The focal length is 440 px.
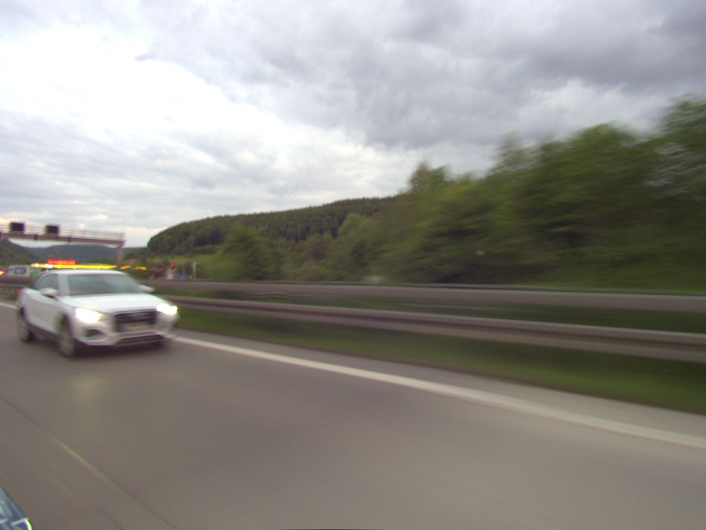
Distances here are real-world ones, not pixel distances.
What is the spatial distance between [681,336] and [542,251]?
3156cm

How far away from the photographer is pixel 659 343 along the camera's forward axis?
207 inches

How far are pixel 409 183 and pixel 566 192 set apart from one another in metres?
38.8

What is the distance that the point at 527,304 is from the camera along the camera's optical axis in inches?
324

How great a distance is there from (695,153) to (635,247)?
7869mm

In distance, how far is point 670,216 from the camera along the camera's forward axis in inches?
1415

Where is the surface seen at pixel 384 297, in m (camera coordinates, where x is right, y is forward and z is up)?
(0.69, 9.71, -0.70)

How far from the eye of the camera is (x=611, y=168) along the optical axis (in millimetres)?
32218

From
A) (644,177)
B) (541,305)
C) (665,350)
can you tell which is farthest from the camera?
(644,177)

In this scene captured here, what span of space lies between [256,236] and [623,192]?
47446mm

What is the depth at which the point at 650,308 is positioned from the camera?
5.89 metres

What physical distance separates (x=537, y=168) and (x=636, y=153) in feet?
42.7

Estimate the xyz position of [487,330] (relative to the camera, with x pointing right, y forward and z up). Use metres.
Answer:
(1.97, 6.55, -0.93)

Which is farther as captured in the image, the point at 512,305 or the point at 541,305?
the point at 512,305

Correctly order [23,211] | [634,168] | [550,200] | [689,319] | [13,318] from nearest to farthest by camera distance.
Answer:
[689,319], [13,318], [634,168], [550,200], [23,211]

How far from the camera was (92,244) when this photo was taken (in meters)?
58.5

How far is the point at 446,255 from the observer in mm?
38796

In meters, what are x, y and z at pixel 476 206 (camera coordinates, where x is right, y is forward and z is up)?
(11.03, 39.82, 5.08)

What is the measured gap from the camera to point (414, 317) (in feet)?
24.2

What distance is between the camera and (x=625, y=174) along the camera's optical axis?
33.3 metres

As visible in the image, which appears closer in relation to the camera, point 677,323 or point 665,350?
point 665,350

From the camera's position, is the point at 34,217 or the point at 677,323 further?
the point at 34,217

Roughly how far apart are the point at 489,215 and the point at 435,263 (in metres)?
6.40
